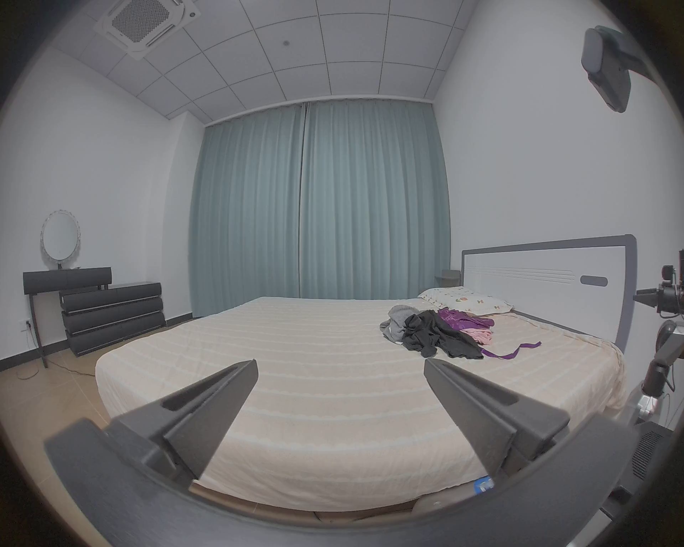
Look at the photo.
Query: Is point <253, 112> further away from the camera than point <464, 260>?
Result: Yes
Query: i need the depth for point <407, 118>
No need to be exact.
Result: 1.8m
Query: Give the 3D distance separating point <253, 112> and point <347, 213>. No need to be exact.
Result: 2.1m
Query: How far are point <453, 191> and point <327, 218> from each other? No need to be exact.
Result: 1.4m
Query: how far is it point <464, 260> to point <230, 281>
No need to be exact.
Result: 2.6m
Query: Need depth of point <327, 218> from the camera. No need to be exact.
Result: 2.0m
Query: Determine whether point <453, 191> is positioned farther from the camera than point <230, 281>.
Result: No
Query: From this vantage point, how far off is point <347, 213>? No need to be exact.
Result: 1.9m
